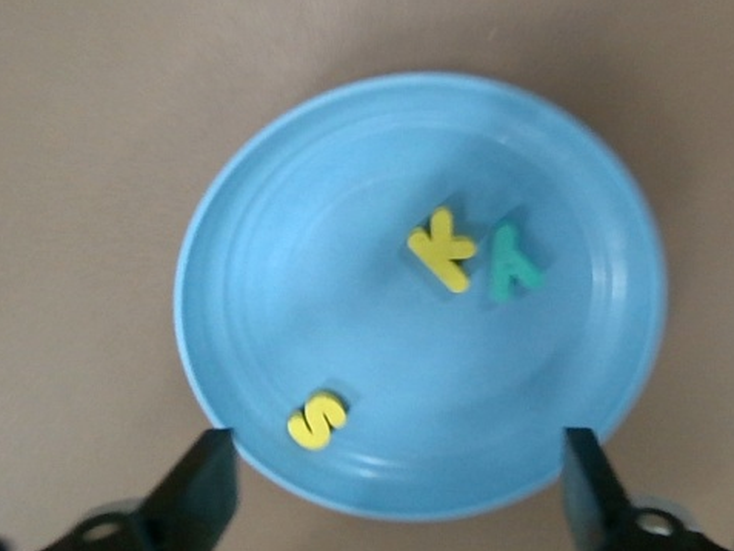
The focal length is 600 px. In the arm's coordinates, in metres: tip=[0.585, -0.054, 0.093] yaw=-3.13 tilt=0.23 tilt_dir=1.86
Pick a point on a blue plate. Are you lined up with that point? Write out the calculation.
Blue plate: pixel (305, 296)
Where the gripper would land: (399, 296)
Gap right in the picture ≈ -0.040 m
Gap up in the picture ≈ 0.002 m
Picture right, in the arm's axes = (cos(yaw), sin(yaw)) = (cos(-3.13), sin(-3.13)) = (-1.000, -0.012)
Picture up, in the arm's axes = (-sin(yaw), cos(yaw)) = (0.012, -1.000)
Move = gap right × picture right + gap up × picture up = -0.040 × (-1.000, -0.012) + 0.002 × (0.012, -1.000) = (0.040, -0.002) m
New position = tip + move = (0.585, -0.054) + (0.040, -0.002) = (0.625, -0.056) m
Distance to move = √(0.040² + (-0.002)²) = 0.040 m
Lined up (within 0.02 m)? 0.040 ≥ 0.02, so no
